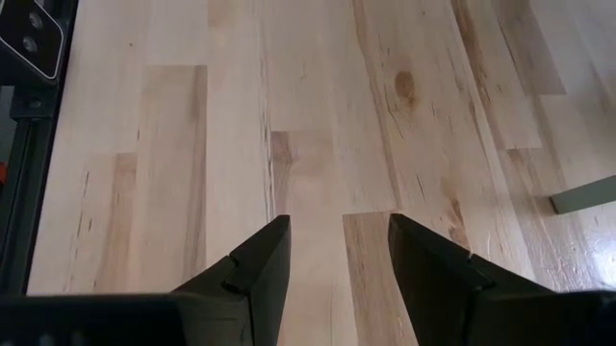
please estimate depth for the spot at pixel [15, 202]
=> Around 0.186 meters.
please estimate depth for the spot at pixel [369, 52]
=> Around 0.263 meters.
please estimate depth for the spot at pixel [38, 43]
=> Around 0.193 meters.
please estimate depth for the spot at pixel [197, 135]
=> Around 0.218 meters.
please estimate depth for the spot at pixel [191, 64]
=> Around 0.237 meters.
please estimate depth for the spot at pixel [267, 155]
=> Around 0.220 meters.
